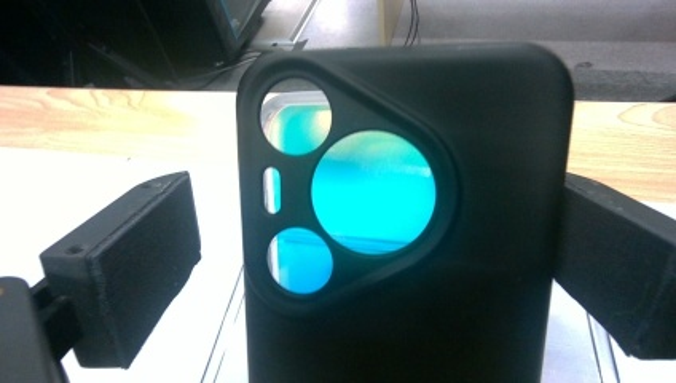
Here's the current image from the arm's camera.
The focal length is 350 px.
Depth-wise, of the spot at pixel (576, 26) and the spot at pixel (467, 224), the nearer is the spot at pixel (467, 224).
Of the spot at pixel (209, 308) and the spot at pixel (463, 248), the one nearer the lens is the spot at pixel (463, 248).
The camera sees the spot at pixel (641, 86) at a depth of 115 centimetres.
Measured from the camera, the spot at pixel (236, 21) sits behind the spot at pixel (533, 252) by 143 centimetres.
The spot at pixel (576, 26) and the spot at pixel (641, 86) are 40 centimetres apart.
